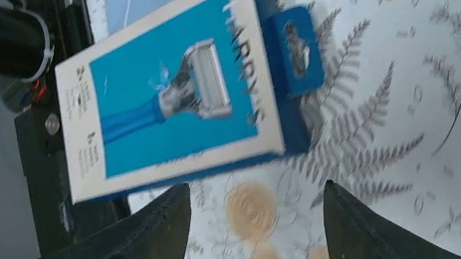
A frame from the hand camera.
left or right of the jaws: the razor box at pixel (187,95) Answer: For the razor box at pixel (187,95), it's left.
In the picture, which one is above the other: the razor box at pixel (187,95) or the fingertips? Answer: The razor box at pixel (187,95) appears above the fingertips in the picture.
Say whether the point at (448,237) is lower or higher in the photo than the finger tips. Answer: The point at (448,237) is lower in the photo.
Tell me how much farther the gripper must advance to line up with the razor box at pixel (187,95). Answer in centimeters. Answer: I'd say 10.0 centimeters.
